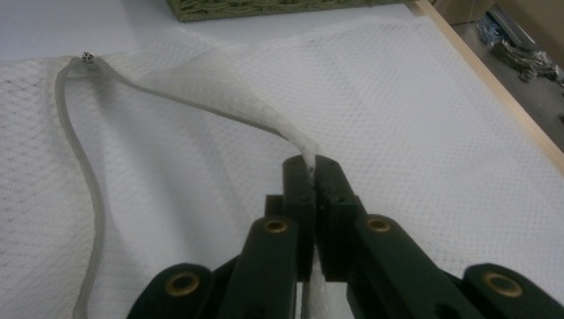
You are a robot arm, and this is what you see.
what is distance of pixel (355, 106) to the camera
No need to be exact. 27 centimeters.
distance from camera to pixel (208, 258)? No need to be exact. 18 centimeters.
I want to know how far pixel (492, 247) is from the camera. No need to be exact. 24 centimeters.
